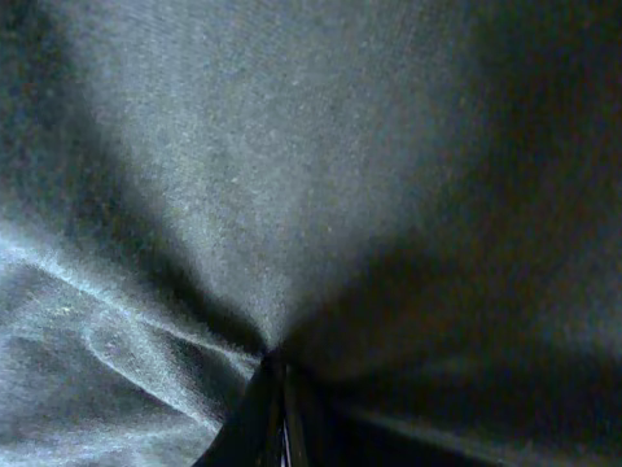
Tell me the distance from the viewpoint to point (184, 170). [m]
0.097 m

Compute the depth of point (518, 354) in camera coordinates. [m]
0.081 m

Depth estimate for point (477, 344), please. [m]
0.083 m

